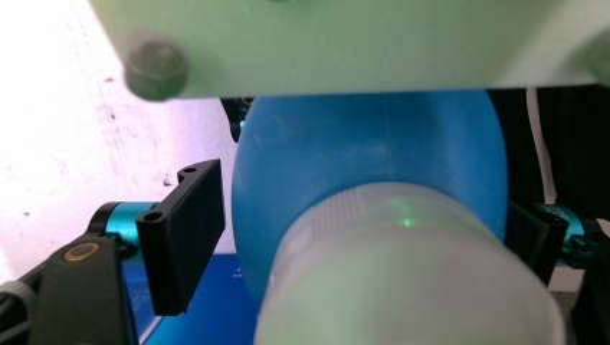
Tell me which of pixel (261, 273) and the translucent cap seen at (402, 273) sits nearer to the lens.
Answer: The translucent cap seen at (402, 273) sits closer.
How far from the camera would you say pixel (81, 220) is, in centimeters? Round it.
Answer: Around 32 cm.
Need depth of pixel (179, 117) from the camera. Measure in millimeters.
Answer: Pixel (179, 117) sits about 278 mm away.
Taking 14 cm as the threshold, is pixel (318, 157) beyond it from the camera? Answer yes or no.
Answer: no
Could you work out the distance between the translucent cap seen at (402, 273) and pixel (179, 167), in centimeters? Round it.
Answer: They're about 28 cm apart.
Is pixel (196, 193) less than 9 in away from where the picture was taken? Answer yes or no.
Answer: yes
